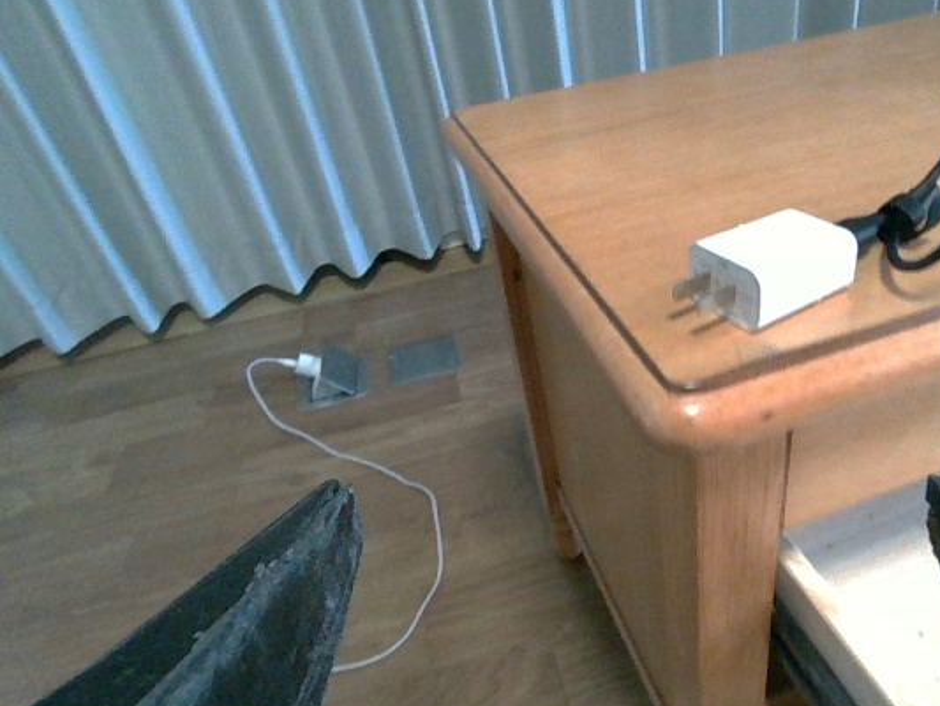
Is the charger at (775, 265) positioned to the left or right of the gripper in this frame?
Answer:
Right.
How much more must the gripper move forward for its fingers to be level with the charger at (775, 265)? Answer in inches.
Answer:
5.6 inches.
